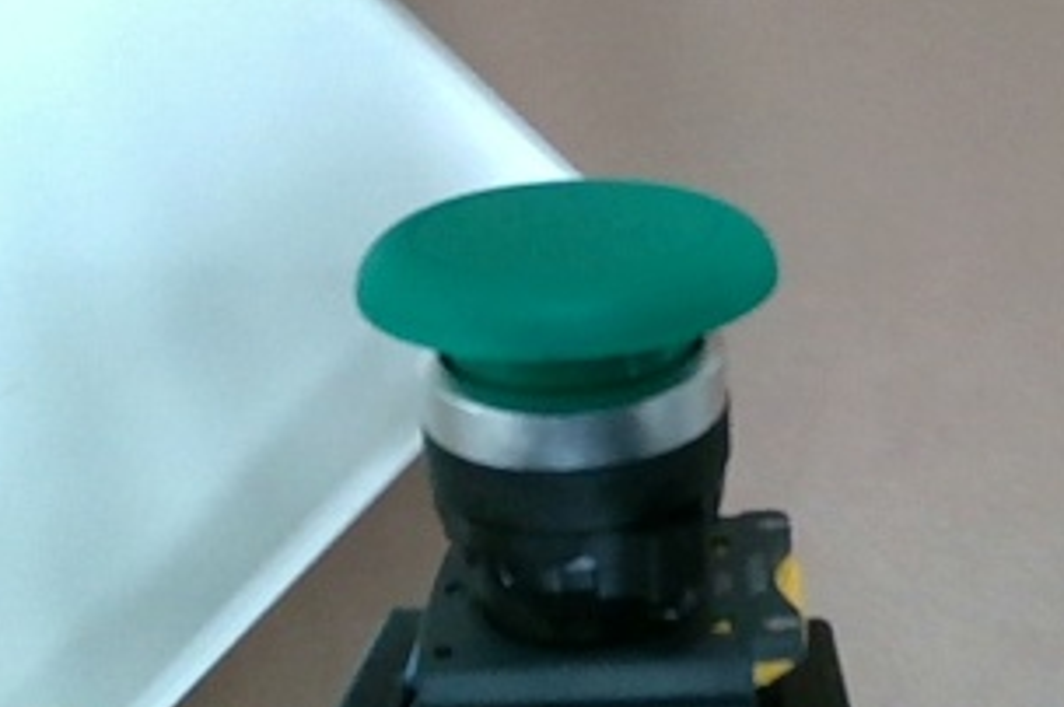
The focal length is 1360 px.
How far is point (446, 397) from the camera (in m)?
0.124
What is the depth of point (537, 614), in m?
0.127
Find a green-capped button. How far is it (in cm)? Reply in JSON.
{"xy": [568, 295], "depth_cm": 12.1}
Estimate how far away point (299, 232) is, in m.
0.343
